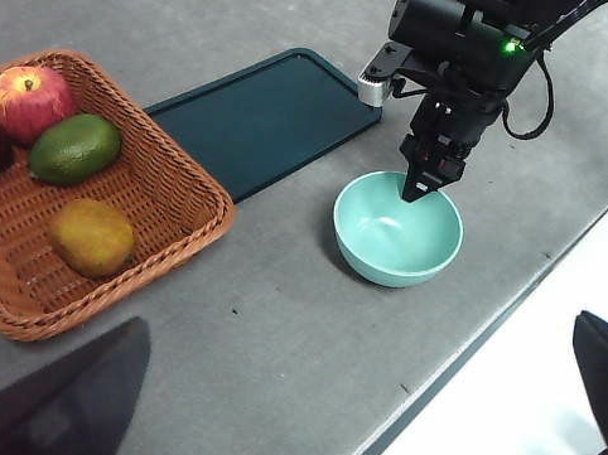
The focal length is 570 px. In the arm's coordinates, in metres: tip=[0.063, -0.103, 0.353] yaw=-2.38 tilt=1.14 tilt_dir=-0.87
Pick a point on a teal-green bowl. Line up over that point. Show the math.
Teal-green bowl: pixel (399, 237)
Where the gripper would land: below the image
Gap right in the image: about 0.073 m
Gap up in the image: about 0.302 m
Image right, in the arm's axes = (cos(yaw), sin(yaw)) = (cos(-2.38), sin(-2.38)) = (-0.724, -0.690)
Image up, in the arm's axes = (-sin(yaw), cos(yaw)) = (0.690, -0.724)
Move = gap right * image right + gap up * image up = 0.073 * (-0.724, -0.690) + 0.302 * (0.690, -0.724) = (0.156, -0.269) m
New position = tip + move = (0.063, -0.103) + (0.156, -0.269) = (0.219, -0.372) m
Distance to move = sqrt(0.156^2 + (-0.269)^2) = 0.311 m
Already lined up (within 0.02 m)? 0.311 >= 0.02, so no
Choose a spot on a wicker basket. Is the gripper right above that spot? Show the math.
Wicker basket: pixel (178, 206)
Where the gripper would land: below the image
Gap right in the image: about -0.137 m
Gap up in the image: about 0.297 m
Image right, in the arm's axes = (cos(yaw), sin(yaw)) = (cos(-2.38), sin(-2.38)) = (-0.724, -0.690)
Image up, in the arm's axes = (-sin(yaw), cos(yaw)) = (0.690, -0.724)
Move = gap right * image right + gap up * image up = -0.137 * (-0.724, -0.690) + 0.297 * (0.690, -0.724) = (0.304, -0.120) m
New position = tip + move = (0.063, -0.103) + (0.304, -0.120) = (0.367, -0.223) m
Distance to move = sqrt(0.304^2 + (-0.120)^2) = 0.327 m
Lined up (within 0.02 m)? 0.327 >= 0.02, so no
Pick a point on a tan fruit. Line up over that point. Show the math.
Tan fruit: pixel (91, 237)
Where the gripper would land: below the image
Gap right in the image: about -0.188 m
Gap up in the image: about 0.232 m
Image right, in the arm's axes = (cos(yaw), sin(yaw)) = (cos(-2.38), sin(-2.38)) = (-0.724, -0.690)
Image up, in the arm's axes = (-sin(yaw), cos(yaw)) = (0.690, -0.724)
Move = gap right * image right + gap up * image up = -0.188 * (-0.724, -0.690) + 0.232 * (0.690, -0.724) = (0.296, -0.038) m
New position = tip + move = (0.063, -0.103) + (0.296, -0.038) = (0.359, -0.141) m
Distance to move = sqrt(0.296^2 + (-0.038)^2) = 0.298 m
Already lined up (within 0.02 m)? 0.298 >= 0.02, so no
